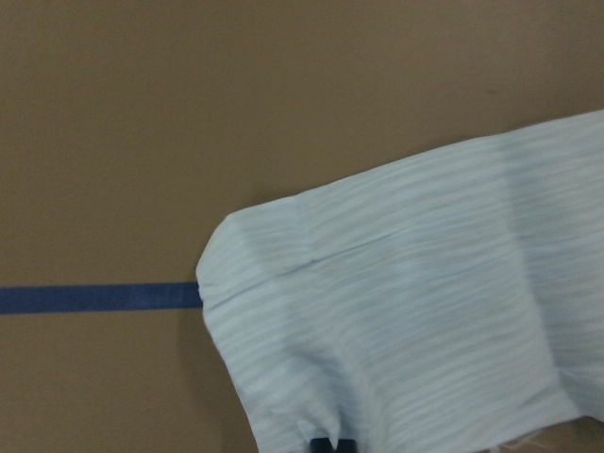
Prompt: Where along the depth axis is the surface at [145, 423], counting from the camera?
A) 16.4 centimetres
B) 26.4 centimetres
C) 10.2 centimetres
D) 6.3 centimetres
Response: A) 16.4 centimetres

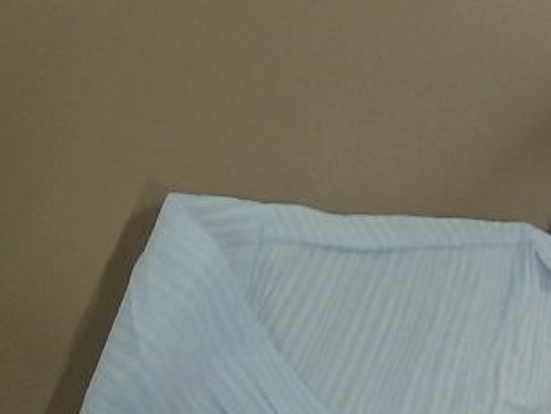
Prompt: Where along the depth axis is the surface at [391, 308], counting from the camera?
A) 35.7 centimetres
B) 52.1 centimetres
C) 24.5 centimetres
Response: A) 35.7 centimetres

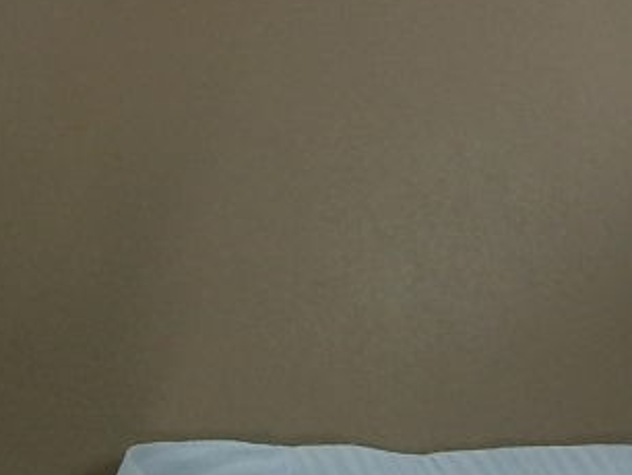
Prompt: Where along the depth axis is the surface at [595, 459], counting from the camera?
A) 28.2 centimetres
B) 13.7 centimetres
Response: A) 28.2 centimetres

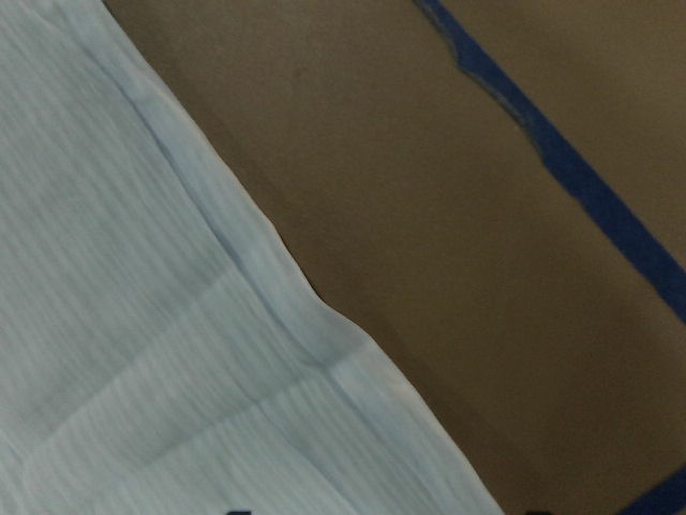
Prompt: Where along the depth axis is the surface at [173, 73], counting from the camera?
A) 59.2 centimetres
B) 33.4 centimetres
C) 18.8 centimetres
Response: C) 18.8 centimetres

